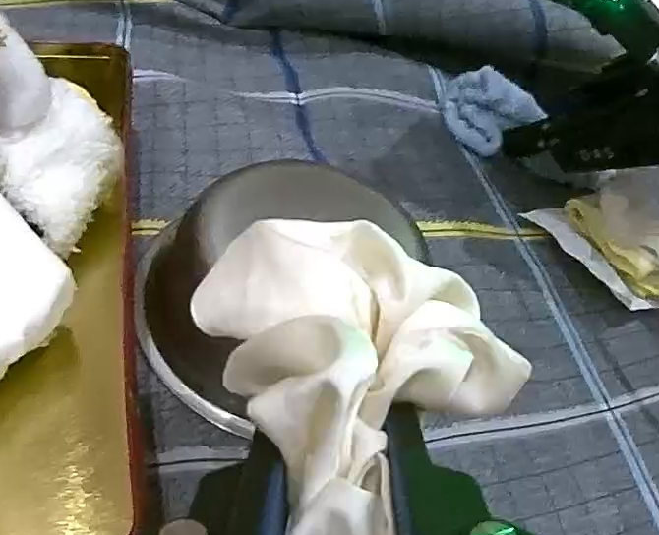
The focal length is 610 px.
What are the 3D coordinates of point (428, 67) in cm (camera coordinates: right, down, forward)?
(6.7, -13.6, 39.2)

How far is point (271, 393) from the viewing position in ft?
0.357

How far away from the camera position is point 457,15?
0.362m

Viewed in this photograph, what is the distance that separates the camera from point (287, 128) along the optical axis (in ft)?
1.056

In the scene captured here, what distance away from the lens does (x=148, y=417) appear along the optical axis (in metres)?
0.194

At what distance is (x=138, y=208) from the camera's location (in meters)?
0.260

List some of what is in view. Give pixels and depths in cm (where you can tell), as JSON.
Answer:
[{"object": "crinkly clear packet", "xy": [636, 249]}, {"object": "upturned steel bowl", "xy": [247, 208]}, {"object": "cream cloth", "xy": [356, 326], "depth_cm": 12.3}, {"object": "pale blue cloth", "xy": [484, 115], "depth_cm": 34.8}, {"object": "grey checked bedspread", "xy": [641, 445], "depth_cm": 23.2}, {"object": "plush white towel", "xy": [61, 179], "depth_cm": 20.8}]

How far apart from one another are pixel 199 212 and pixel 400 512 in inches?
5.86

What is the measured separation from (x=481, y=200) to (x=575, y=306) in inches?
3.18

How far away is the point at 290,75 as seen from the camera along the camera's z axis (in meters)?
0.358

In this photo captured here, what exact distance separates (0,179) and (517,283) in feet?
0.771

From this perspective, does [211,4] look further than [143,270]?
Yes

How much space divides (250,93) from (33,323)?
8.28 inches

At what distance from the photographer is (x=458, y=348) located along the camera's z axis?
0.125 meters

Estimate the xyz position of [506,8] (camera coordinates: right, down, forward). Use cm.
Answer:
(11.6, -17.0, 35.9)

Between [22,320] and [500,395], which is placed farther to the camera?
[22,320]

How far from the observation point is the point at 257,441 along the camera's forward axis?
105 mm

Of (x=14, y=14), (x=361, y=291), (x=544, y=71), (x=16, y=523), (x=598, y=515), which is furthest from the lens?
(x=544, y=71)
